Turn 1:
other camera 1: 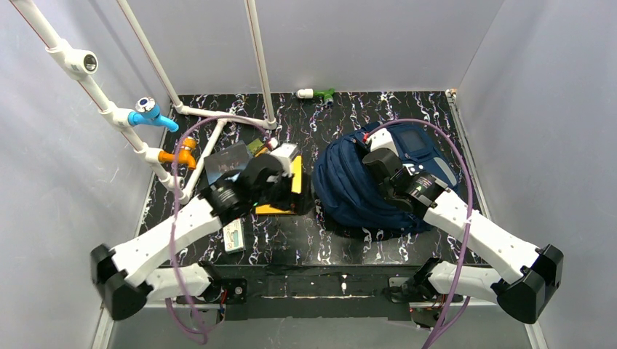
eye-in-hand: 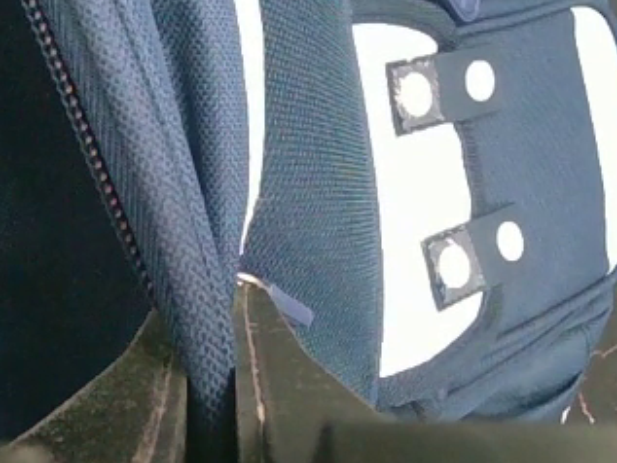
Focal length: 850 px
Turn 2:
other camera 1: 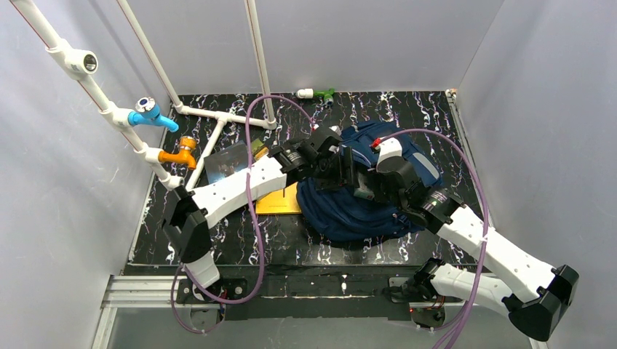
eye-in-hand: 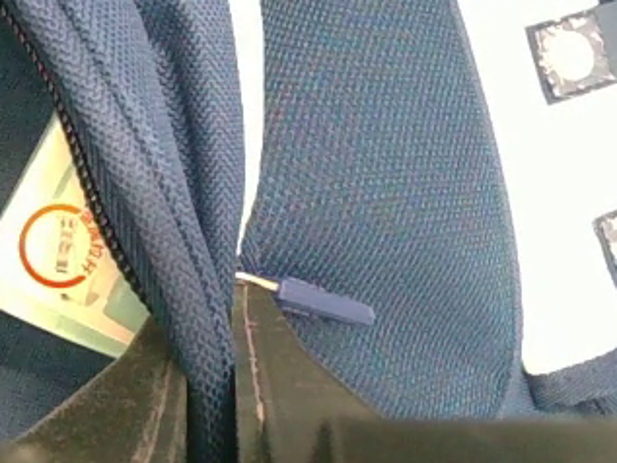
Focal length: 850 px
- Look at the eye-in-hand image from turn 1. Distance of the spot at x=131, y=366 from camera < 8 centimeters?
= no
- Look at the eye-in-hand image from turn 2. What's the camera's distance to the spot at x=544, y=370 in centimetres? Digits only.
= 17.4
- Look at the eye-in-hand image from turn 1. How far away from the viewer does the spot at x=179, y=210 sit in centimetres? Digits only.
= 10.7
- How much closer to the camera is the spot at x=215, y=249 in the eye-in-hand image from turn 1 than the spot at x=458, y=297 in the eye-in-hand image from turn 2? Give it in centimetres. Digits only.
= 3.8
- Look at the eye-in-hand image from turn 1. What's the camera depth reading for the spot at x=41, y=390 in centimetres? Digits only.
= 16.7
